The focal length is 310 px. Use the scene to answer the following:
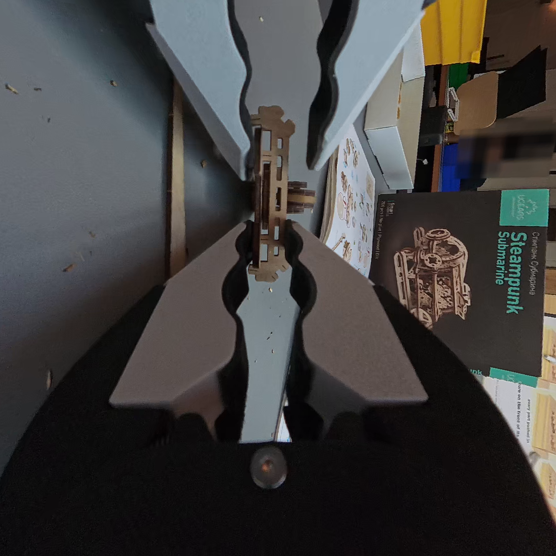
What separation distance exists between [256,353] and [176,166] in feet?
0.37

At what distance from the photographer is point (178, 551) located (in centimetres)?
4.5

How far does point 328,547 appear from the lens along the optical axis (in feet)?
0.15

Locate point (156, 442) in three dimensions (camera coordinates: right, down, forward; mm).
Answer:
(-23, 31, 62)

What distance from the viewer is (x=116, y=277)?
0.10 meters

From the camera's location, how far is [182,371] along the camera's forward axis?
7.2 cm

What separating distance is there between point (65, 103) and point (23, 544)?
0.09 metres

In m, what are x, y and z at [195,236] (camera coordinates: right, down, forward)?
(-0.034, -0.018, 0.127)

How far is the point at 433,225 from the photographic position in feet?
1.19

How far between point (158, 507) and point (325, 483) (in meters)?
0.03

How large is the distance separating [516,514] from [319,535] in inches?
1.25

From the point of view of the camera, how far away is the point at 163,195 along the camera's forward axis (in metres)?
0.11

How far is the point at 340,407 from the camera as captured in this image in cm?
7.1

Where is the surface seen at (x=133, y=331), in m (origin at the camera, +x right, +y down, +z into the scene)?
(-0.037, 0.013, 0.081)

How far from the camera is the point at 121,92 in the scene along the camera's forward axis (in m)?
0.09

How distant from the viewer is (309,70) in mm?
196
